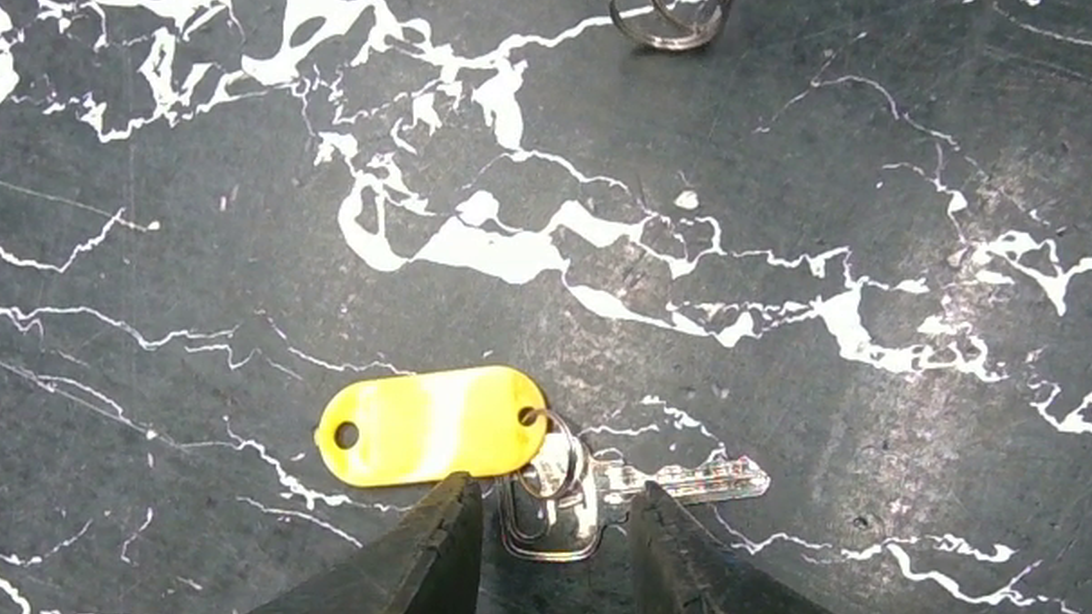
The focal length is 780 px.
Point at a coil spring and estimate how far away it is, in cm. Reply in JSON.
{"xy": [694, 29], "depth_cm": 16.1}
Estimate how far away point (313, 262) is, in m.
0.170
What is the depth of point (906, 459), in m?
0.147
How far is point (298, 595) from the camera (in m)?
0.088
